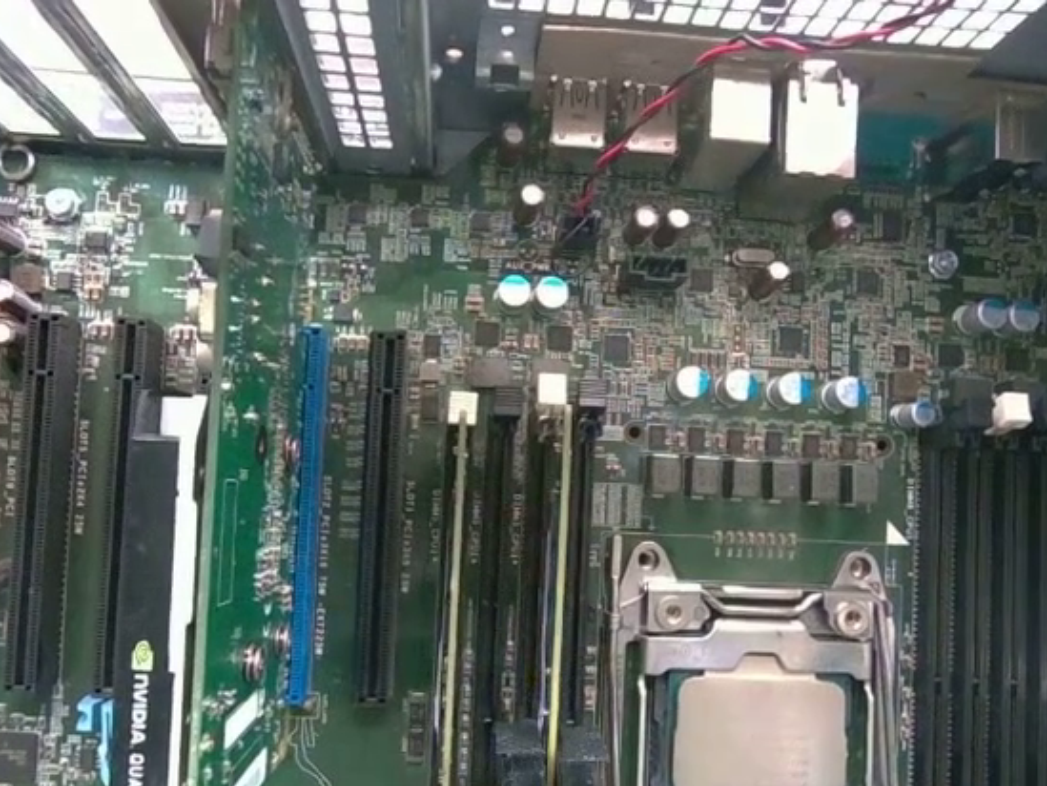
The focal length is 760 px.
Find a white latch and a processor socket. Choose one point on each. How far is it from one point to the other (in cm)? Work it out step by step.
White latch: pixel (552, 388), depth ≈ 17.5 cm
Processor socket: pixel (758, 746), depth ≈ 18.6 cm
Difference in the image plane ≈ 10.1 cm
Depth difference = 18.6 - 17.5 = 1.1 cm
Total distance = √(difference in the image plane² + depth difference²) = √(10.1² + 1.1²) = 10.2 cm
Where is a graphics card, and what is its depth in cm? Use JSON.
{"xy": [151, 725], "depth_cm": 11.7}
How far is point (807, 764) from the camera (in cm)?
18.6
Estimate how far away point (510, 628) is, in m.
0.187
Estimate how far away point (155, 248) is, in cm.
19.0
